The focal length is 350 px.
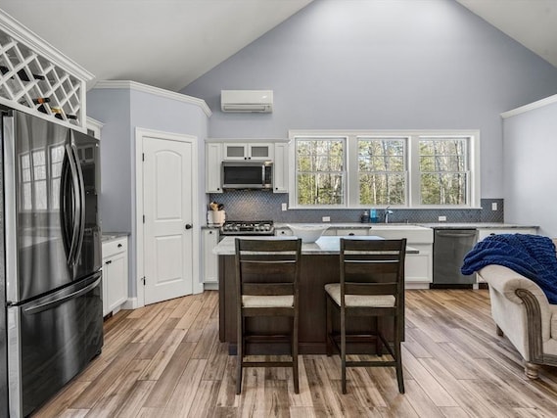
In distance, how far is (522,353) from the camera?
2.52m

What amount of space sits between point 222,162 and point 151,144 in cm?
109

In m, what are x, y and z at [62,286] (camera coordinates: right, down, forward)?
(-1.39, 0.50, 2.24)

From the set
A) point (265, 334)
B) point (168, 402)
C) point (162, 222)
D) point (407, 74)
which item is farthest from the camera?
point (407, 74)

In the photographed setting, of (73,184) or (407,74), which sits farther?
(407,74)

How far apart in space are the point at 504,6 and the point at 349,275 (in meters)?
4.96

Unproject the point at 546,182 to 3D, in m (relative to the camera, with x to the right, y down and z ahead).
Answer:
(3.61, -0.36, 4.76)

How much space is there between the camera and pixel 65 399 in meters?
2.21

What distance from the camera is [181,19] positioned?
406 cm

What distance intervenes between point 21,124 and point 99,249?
1.18 m

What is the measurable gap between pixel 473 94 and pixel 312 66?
8.39ft

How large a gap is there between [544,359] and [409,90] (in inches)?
167

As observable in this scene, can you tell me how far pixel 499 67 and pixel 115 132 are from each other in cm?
574

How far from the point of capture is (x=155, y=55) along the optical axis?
432 cm

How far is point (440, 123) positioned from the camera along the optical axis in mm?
5541

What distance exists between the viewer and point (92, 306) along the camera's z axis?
2639mm

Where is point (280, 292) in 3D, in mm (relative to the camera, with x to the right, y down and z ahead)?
(13, 552, 2334)

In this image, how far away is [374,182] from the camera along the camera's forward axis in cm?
566

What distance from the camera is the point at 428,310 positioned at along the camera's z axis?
403 cm

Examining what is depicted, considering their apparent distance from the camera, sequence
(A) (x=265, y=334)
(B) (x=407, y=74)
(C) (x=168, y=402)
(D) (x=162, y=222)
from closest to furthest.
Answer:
(C) (x=168, y=402), (A) (x=265, y=334), (D) (x=162, y=222), (B) (x=407, y=74)

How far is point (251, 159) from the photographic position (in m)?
5.14

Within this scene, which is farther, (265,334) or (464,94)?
(464,94)

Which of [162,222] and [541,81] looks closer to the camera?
[162,222]
